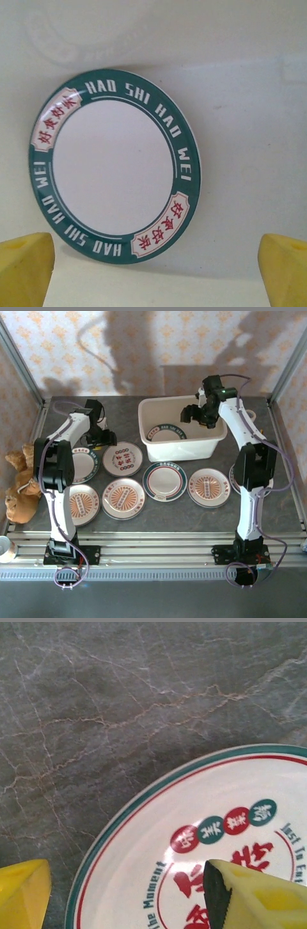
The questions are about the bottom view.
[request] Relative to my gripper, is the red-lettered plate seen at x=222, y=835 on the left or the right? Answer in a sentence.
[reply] With the gripper as reference, the red-lettered plate seen at x=222, y=835 sits to the right.
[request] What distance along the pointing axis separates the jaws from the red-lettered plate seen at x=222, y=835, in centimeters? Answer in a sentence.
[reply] Depth-wise, along the approach, the red-lettered plate seen at x=222, y=835 lies in front of the fingers by 4.2 cm.
